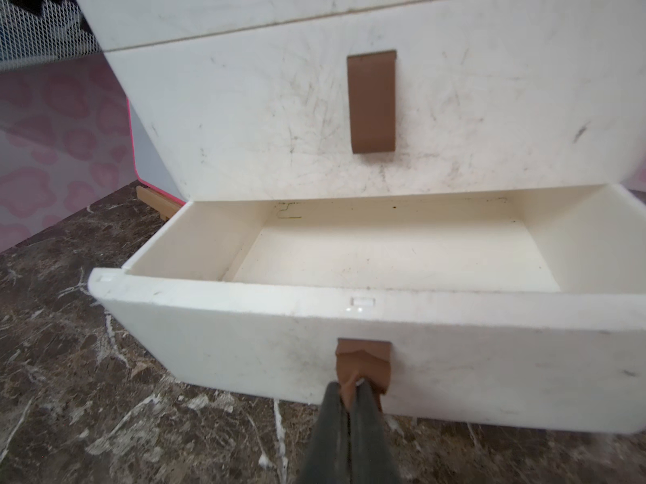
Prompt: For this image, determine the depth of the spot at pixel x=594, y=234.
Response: 13.2 cm

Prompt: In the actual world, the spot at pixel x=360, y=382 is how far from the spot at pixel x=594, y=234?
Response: 14.5 cm

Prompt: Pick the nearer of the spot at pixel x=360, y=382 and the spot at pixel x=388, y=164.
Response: the spot at pixel x=360, y=382

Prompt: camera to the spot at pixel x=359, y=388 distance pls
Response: 8.7 cm

